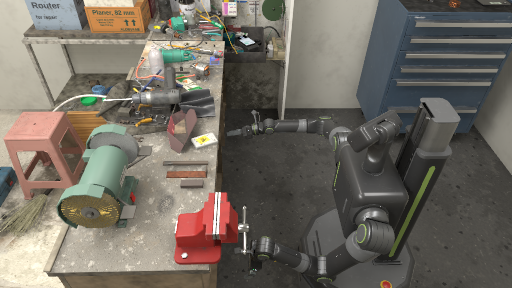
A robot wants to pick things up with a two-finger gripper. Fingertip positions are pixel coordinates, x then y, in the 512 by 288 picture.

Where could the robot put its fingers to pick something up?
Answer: [[178, 185], [205, 185]]

